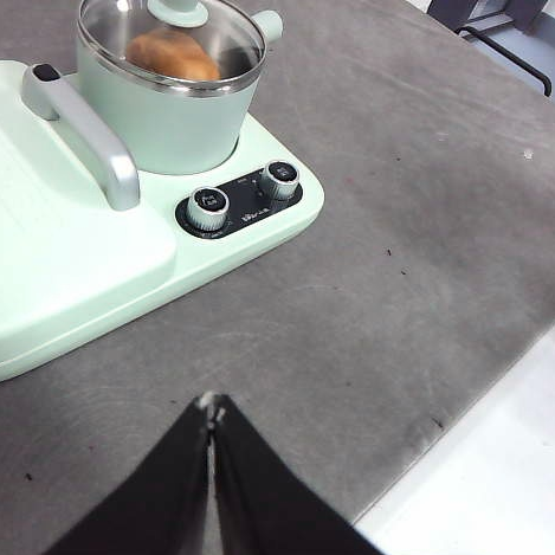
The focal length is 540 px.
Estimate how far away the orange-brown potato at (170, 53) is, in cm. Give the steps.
Physical size ≈ 7.7 cm
Endpoints: (128, 46), (212, 60)
Size in the image = √((212 - 128)² + (60 - 46)²) = 85 px
Distance from the camera = focal length × physical size / size in the image = 540 × 7.7 / 85 = 48.9 cm
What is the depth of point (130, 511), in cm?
7.7
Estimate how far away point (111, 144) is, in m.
0.369
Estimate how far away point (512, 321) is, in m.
0.534
